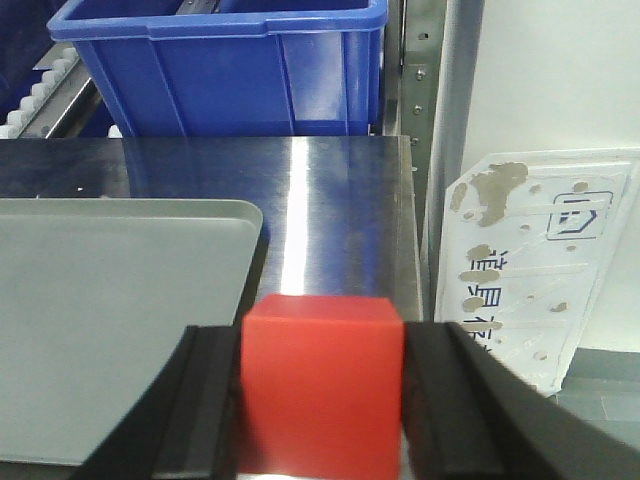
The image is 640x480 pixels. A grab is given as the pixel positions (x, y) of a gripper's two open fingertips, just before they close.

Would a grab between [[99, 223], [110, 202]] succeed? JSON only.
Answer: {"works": false, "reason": "off_balance"}

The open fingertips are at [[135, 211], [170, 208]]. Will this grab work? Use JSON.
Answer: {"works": false, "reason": "too_narrow"}

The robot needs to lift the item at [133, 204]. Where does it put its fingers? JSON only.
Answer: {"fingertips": [[210, 229], [221, 195]]}

